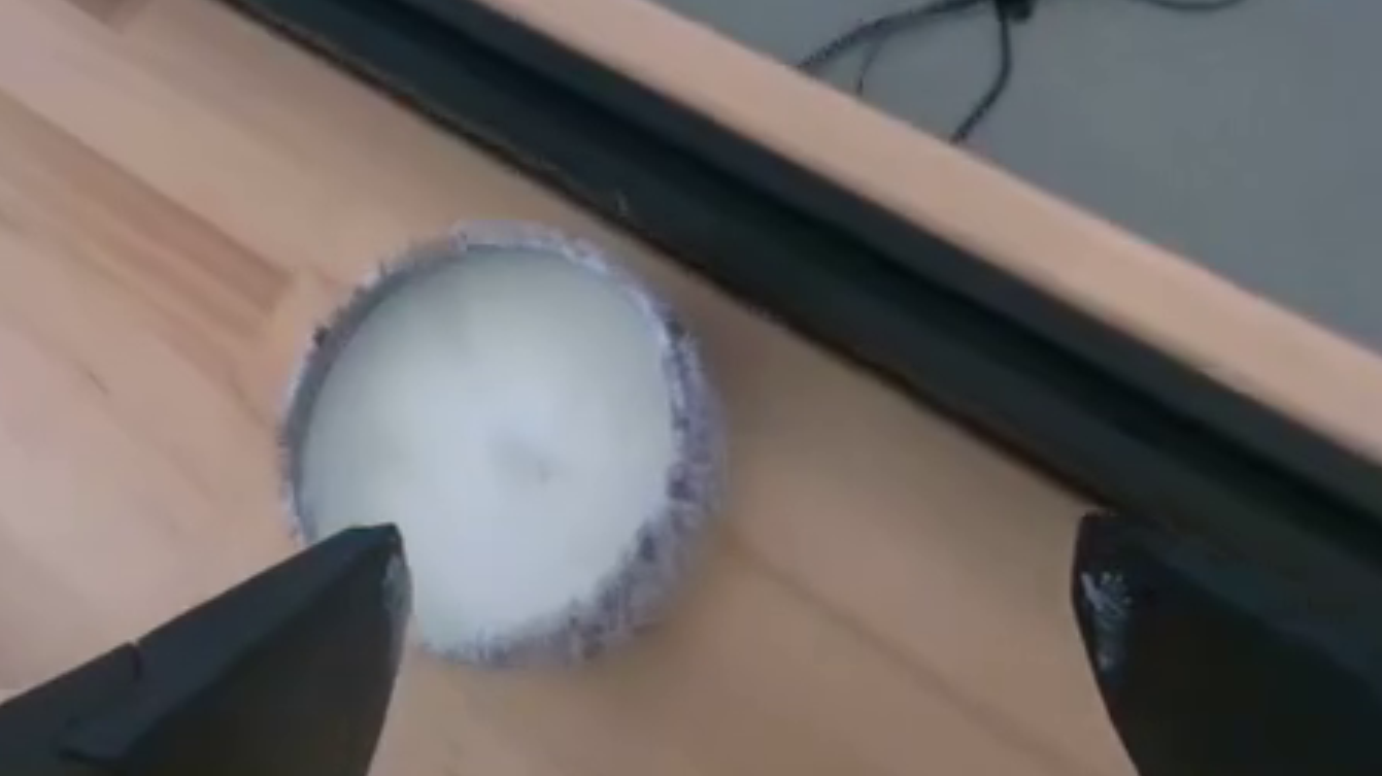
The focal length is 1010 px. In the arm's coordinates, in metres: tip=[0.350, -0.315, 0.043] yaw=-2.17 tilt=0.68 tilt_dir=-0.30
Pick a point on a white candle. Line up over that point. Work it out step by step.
White candle: pixel (502, 422)
Spot straight below the gripper: (801, 589)
Gap right in the image ≈ -0.038 m
Gap up in the image ≈ 0.021 m
Image right, in the arm's axes = (cos(yaw), sin(yaw)) = (cos(-2.17), sin(-2.17)) = (-0.564, -0.826)
Image up, in the arm's axes = (-sin(yaw), cos(yaw)) = (0.826, -0.564)
Move = gap right × image right + gap up × image up = -0.038 × (-0.564, -0.826) + 0.021 × (0.826, -0.564) = (0.039, 0.020) m
New position = tip + move = (0.350, -0.315) + (0.039, 0.020) = (0.389, -0.295) m
Length of the move = √(0.039² + 0.020²) = 0.044 m
Lined up already (within 0.02 m)? 0.044 ≥ 0.02, so no
